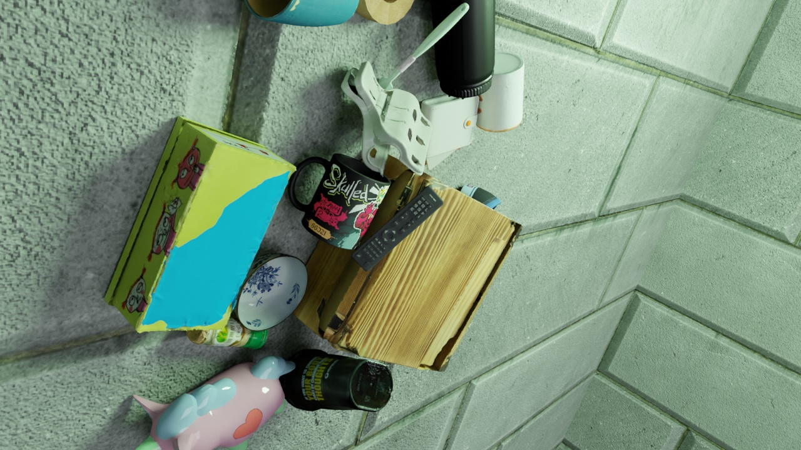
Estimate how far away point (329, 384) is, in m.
0.801
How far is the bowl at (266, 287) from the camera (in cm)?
76.3
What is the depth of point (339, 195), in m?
0.702
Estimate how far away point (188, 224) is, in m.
0.595
